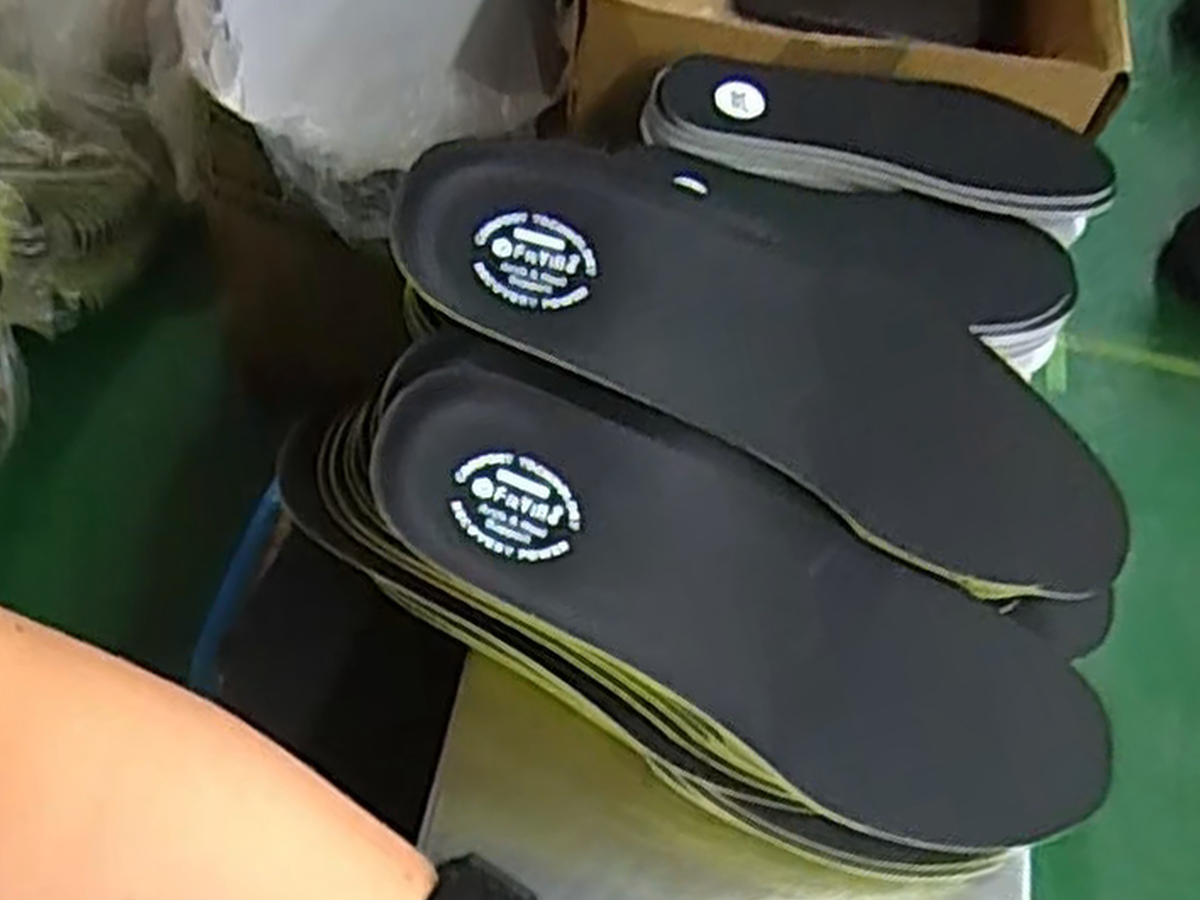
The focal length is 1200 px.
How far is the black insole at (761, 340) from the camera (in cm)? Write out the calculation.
Edge pixels: (419, 165), (1130, 544)
True size ~ 30.3 cm
Size in the image = sqrt((1130 - 419)**2 + (544 - 165)**2) = 806 px
Depth = focal length * true size / size in the image = 1200 * 30.3 / 806 = 45.1 cm
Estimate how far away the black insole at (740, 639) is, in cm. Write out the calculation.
Edge pixels: (387, 404), (1084, 820)
True size ~ 27.7 cm
Size in the image = sqrt((1084 - 387)**2 + (820 - 404)**2) = 812 px
Depth = focal length * true size / size in the image = 1200 * 27.7 / 812 = 40.9 cm
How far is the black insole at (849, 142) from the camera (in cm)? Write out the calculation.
Edge pixels: (649, 88), (1114, 193)
True size ~ 22.8 cm
Size in the image = sqrt((1114 - 649)**2 + (193 - 88)**2) = 477 px
Depth = focal length * true size / size in the image = 1200 * 22.8 / 477 = 57.4 cm
